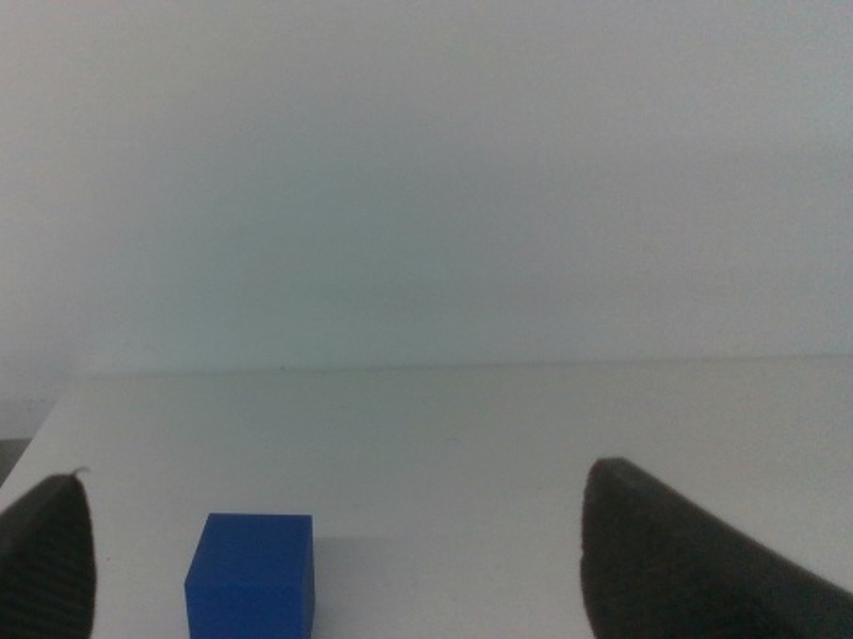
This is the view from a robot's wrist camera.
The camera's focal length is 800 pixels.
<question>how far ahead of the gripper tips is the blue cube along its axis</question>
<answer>Around 17.7 cm.</answer>
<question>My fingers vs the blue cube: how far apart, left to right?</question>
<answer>2.8 cm to the left.</answer>
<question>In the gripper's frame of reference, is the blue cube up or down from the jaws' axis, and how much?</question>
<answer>14.7 cm down.</answer>
